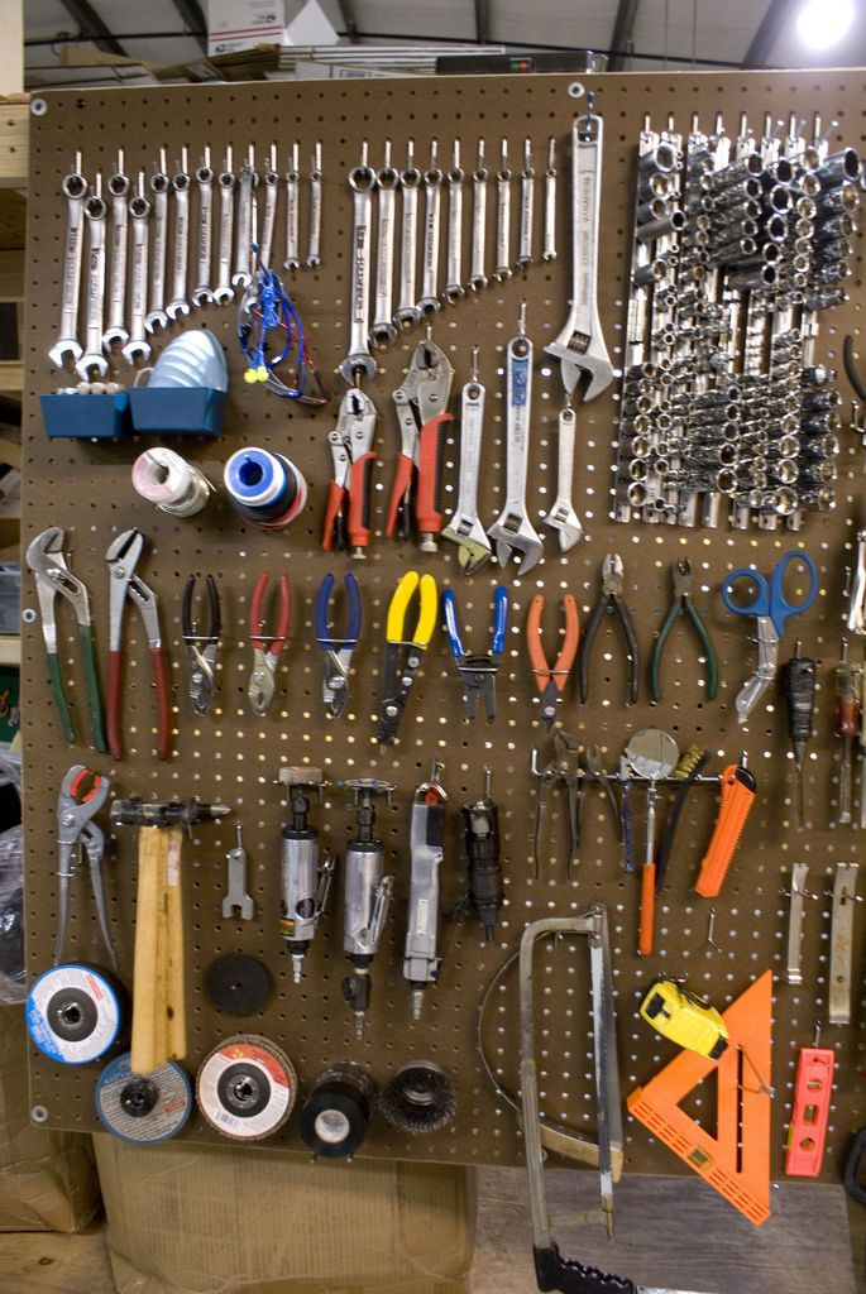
Q1. Estimate how far pixel (754,813) lies from the ball peen hammer at (161,925) in the physical scene. Use cm. Reply in plain English.
A1. They're about 67.4cm apart.

Q2. Please report the distance between the lens and the ball peen hammer at (161,925). Use cm. Reply in plain English.
A2. 109.2cm from the camera.

Q3. From where this photo was taken, how far away is the scissors with blue handles at (768,621)? Use cm. Reply in plain English.
A3. 103.6cm.

Q4. depth from camera for the screwdriver at (799,714)
Use cm. Reply in plain English.
A4. Somewhere near 103.1cm.

Q5. Tell me the distance from the camera to pixel (699,971). Use cm. Reply in plain English.
A5. About 108.2cm from the camera.

